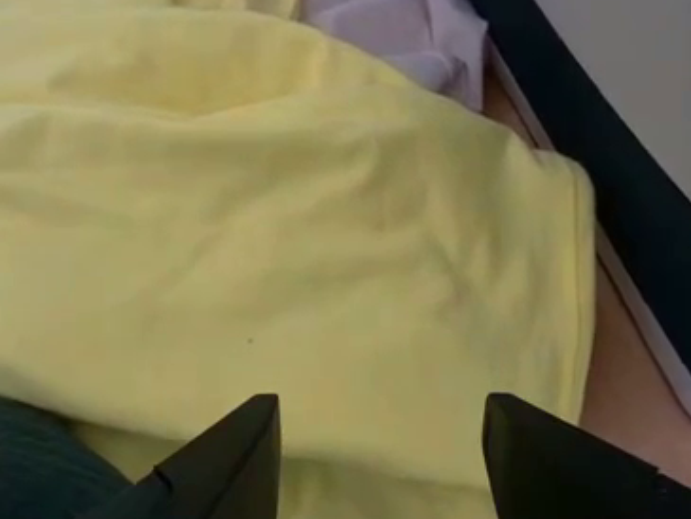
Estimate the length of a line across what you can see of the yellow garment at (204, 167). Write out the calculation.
Physical size ≈ 16.7 cm
Edges: (55, 410), (295, 22)
Size in pixels = √((295 − 55)² + (410 − 22)²) = 456 px
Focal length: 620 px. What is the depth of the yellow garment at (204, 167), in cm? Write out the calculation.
Depth = focal length × physical size ÷ size in pixels = 620 × 16.7 ÷ 456 = 22.7 cm
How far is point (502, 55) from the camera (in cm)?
32.2
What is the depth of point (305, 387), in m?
0.199
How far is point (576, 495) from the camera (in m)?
0.074
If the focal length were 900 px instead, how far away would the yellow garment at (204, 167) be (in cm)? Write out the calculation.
Depth = focal length × physical size ÷ size in pixels = 900 × 16.7 ÷ 456 = 33.0 cm
